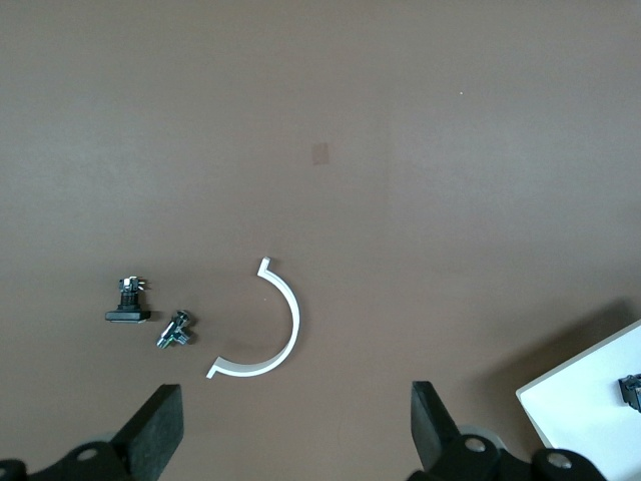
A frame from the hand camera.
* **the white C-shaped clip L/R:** left
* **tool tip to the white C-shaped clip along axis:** 39 centimetres
